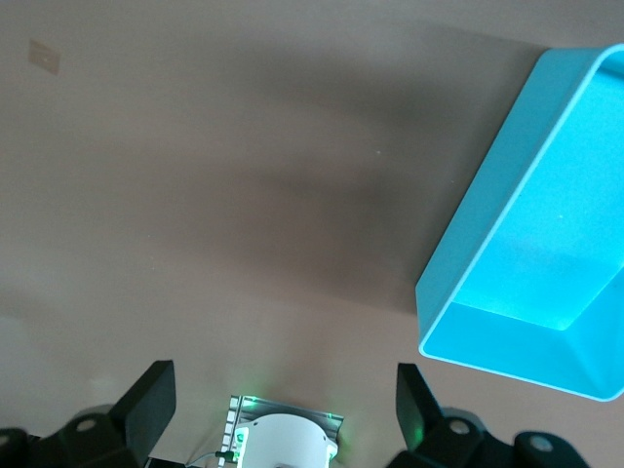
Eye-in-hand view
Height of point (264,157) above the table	0.0 cm
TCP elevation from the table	28.5 cm
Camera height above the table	39.2 cm
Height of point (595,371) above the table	7.3 cm
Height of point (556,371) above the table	8.0 cm
